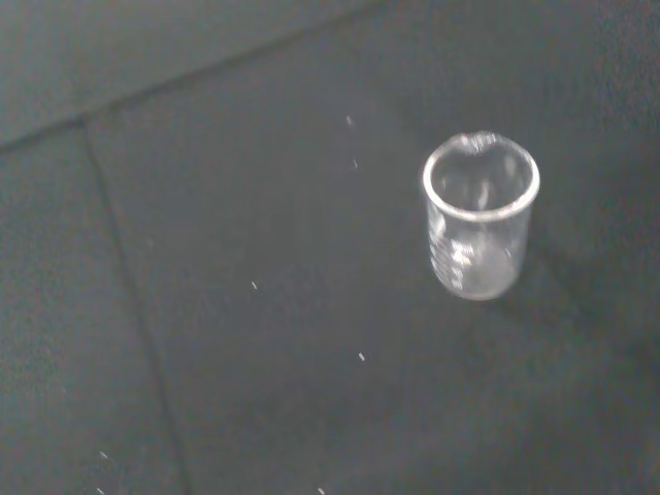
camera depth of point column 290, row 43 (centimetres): 53
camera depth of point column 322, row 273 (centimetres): 38
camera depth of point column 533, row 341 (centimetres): 34
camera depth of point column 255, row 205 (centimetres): 43
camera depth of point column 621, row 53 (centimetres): 46
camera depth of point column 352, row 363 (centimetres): 34
